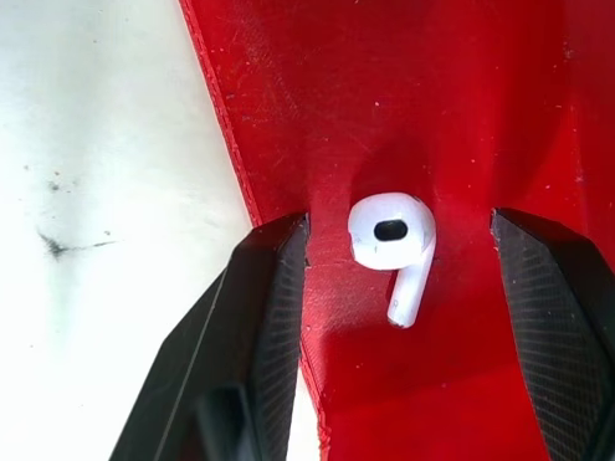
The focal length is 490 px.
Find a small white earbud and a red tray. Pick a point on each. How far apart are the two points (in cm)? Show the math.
Small white earbud: at (390, 226), depth ≈ 11.2 cm
Red tray: at (514, 78), depth ≈ 11.4 cm
Difference in the image plane ≈ 4.5 cm
Depth difference = 11.4 − 11.2 = 0.2 cm
Distance = √(difference in the image plane² + depth difference²) = √(4.5² + 0.2²) = 4.5 cm
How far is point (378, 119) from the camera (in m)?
0.112
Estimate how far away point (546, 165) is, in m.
0.121
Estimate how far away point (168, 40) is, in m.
0.109
